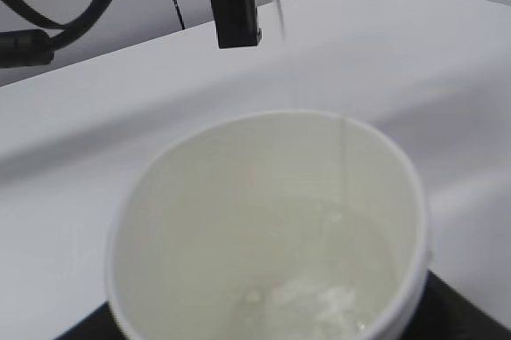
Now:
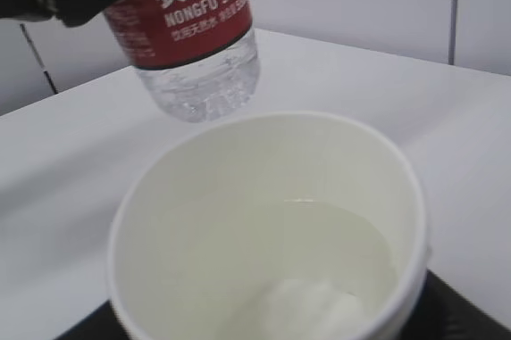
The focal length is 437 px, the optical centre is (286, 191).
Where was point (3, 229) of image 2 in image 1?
[129, 152]
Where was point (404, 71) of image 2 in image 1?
out of view
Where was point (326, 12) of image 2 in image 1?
out of view
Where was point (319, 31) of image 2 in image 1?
out of view
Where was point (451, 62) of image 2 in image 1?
out of view
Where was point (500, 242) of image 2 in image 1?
out of view
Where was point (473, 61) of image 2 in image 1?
out of view
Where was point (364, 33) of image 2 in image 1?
out of view
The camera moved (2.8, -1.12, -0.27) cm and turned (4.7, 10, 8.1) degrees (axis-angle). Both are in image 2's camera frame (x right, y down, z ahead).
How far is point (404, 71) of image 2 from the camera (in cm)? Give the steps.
In image 1: out of view, so can't triangulate
Estimated depth ≈ 46.2 cm
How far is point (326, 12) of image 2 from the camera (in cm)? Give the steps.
In image 1: out of view, so can't triangulate
Estimated depth ≈ 57.3 cm
